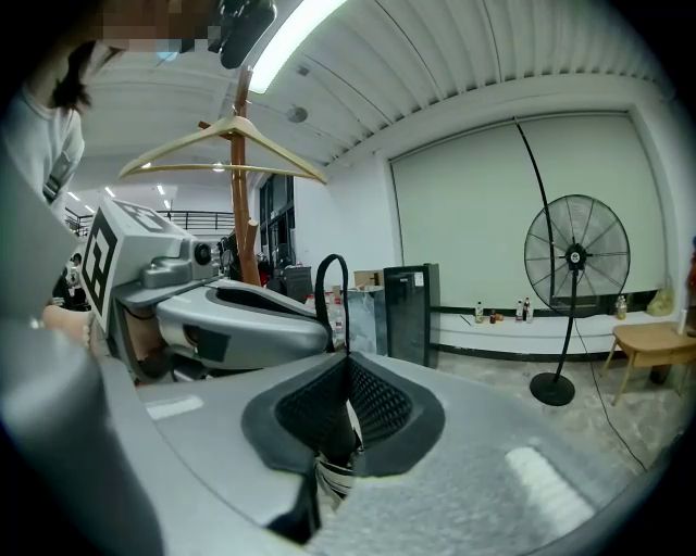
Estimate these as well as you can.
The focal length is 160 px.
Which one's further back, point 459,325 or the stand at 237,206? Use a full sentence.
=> Between the stand at 237,206 and point 459,325, the one that lies farther from the camera is point 459,325.
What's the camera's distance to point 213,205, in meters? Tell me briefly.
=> Looking through the camera, point 213,205 is about 4.645 meters away.
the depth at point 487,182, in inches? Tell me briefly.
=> In camera coordinates, point 487,182 has a depth of 51.5 inches.
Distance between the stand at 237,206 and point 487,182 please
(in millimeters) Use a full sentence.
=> The real-world distance between the stand at 237,206 and point 487,182 is approximately 2145 millimeters.
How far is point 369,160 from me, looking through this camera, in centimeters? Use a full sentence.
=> From the viewpoint of this photo, point 369,160 is 208.2 centimeters away.
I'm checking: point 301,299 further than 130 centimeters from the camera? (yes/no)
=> Yes
